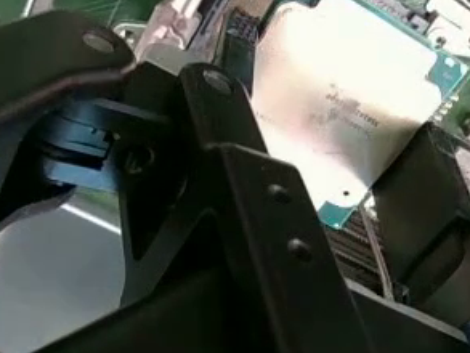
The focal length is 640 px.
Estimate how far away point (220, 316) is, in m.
0.079
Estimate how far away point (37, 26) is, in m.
0.102
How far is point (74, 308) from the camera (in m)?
0.197
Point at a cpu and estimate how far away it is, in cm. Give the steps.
Location: (340, 98)
Endpoints: (261, 34), (400, 149)
Apparent size = √((400 − 261)² + (149 − 34)²) = 180 px
True size ≈ 4.5 cm
Depth = focal length × true size / apparent size = 640 × 4.5 / 180 = 16.0 cm
